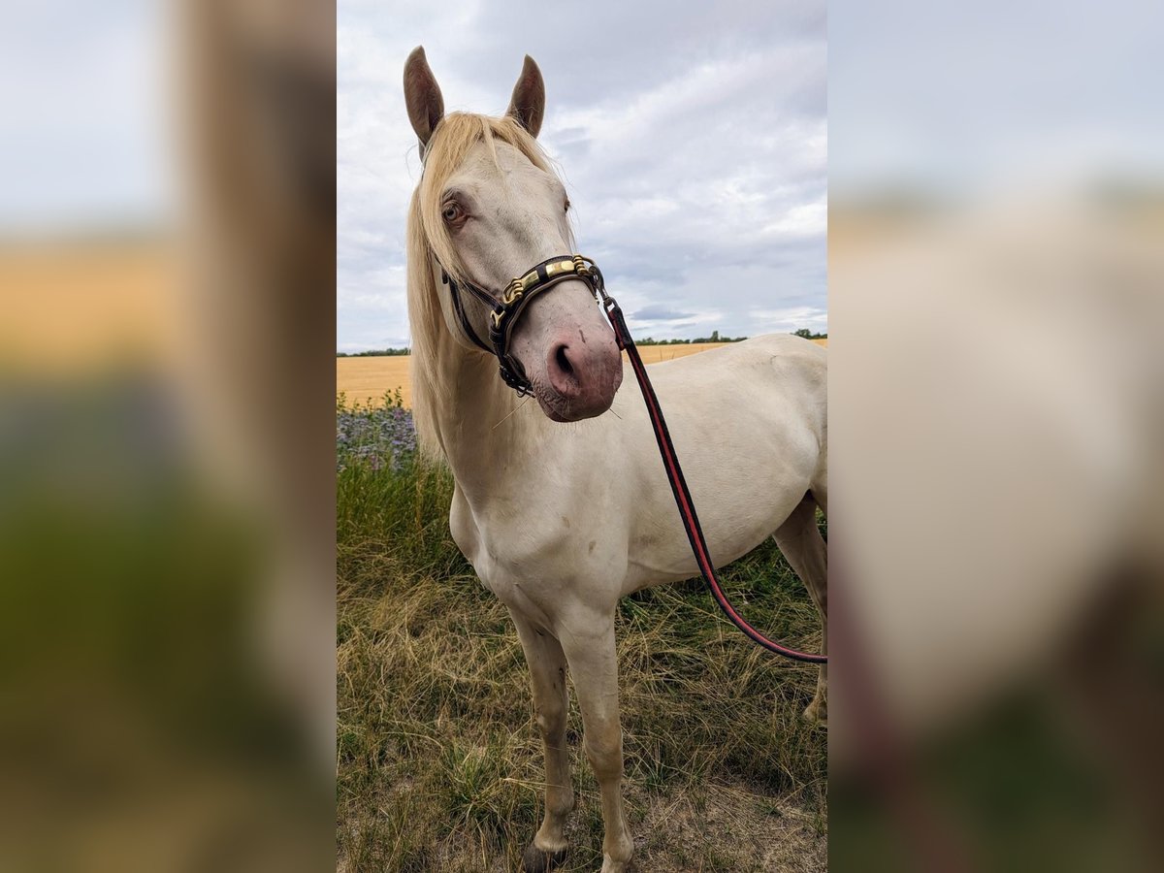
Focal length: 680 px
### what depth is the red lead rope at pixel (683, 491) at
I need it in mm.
About 1264 millimeters

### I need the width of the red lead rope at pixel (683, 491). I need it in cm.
About 2.0 centimeters

